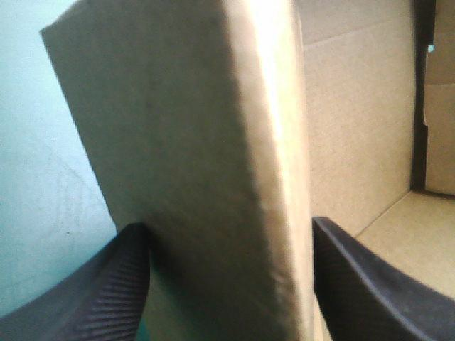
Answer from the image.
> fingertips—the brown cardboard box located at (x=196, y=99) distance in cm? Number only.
6.3
